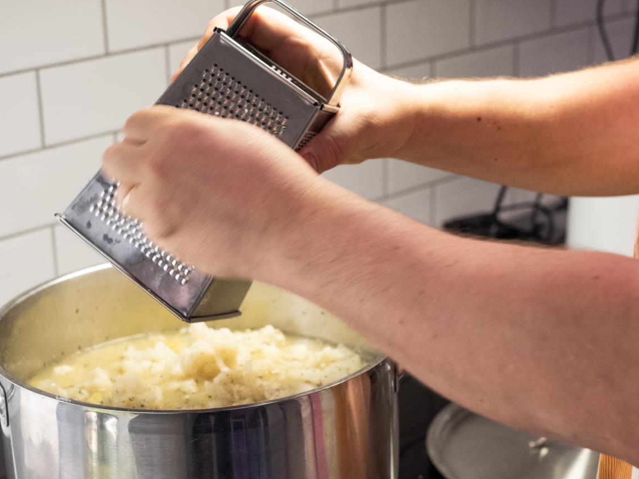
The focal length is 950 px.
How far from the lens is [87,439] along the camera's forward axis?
580 millimetres

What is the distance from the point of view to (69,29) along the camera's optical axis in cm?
101

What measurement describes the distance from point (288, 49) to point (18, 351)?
12.8 inches

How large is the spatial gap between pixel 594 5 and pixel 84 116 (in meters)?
0.86

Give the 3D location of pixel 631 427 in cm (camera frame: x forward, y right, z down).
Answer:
(46, 15, 9)

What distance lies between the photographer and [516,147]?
0.88m

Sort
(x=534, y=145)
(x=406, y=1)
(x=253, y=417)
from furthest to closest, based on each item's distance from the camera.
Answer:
(x=406, y=1), (x=534, y=145), (x=253, y=417)

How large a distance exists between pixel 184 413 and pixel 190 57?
0.27 m

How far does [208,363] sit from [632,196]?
0.70 m

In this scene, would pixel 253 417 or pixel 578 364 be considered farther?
pixel 253 417

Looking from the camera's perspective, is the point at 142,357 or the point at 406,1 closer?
the point at 142,357

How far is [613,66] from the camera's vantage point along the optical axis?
2.90 ft

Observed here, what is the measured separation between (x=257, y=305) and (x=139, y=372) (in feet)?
0.53

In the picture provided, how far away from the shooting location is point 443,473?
0.93 m

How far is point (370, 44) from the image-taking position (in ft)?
4.12

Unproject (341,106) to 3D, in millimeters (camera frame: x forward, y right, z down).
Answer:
(751, 17, -104)

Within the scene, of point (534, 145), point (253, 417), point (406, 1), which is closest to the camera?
point (253, 417)

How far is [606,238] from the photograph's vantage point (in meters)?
1.26

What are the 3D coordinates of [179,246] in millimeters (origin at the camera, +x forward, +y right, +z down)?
(553, -80, 4)

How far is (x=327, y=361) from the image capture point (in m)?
0.83

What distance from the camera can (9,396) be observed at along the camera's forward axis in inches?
24.6

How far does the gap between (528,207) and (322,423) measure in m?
0.98

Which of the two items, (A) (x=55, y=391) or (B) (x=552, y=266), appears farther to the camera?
(A) (x=55, y=391)
